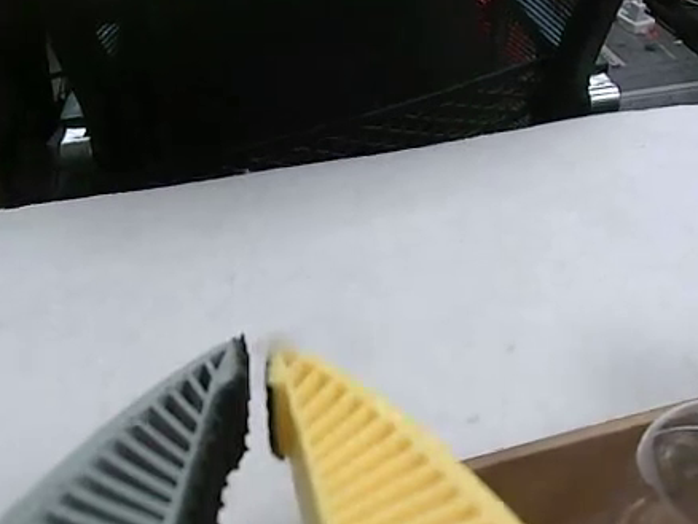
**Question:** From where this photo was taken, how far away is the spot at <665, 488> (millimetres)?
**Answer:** 189

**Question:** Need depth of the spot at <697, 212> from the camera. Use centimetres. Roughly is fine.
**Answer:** 40

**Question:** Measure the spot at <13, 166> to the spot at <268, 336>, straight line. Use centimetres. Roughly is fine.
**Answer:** 189

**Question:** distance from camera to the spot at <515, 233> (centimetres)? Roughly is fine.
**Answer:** 40

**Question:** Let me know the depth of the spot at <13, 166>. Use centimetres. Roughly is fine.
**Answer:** 198

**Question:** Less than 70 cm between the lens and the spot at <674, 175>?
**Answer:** yes

